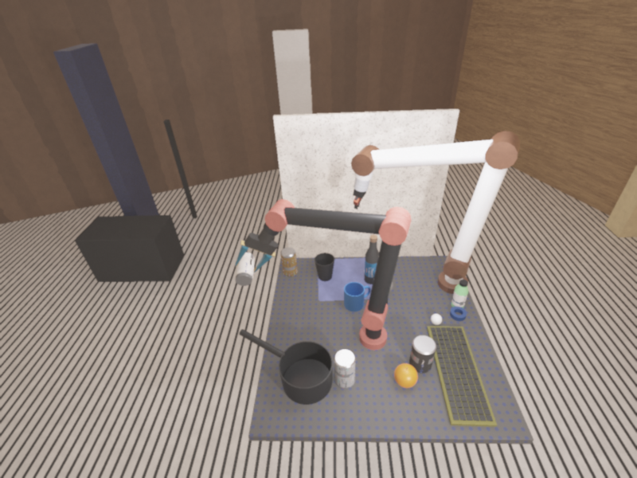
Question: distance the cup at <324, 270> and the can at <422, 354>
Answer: 54 cm

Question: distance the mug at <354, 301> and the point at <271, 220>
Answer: 48 cm

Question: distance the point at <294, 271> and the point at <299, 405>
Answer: 60 cm

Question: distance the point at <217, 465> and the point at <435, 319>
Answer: 118 cm

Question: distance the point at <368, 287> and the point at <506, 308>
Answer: 135 cm

